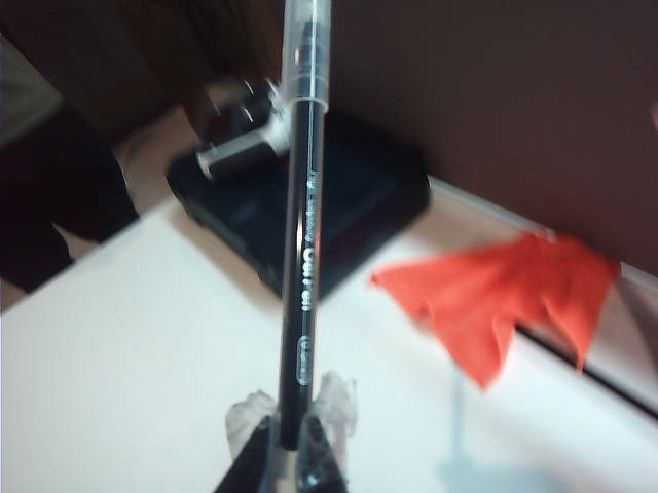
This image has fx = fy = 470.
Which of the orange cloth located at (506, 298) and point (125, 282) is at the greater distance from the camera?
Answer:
point (125, 282)
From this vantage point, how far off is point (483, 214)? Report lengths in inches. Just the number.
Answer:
26.2
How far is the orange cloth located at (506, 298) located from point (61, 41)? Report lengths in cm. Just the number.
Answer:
265.5
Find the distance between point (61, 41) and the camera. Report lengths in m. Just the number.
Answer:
2.371
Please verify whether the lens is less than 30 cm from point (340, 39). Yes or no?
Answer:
no
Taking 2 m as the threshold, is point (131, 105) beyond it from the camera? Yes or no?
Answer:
yes
